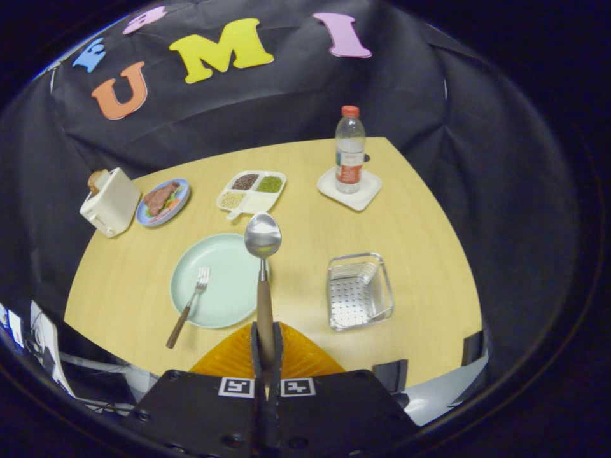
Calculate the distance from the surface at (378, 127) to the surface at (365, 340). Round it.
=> about 0.86 m
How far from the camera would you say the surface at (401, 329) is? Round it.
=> about 0.27 m
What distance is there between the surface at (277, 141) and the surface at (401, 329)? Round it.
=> about 0.83 m
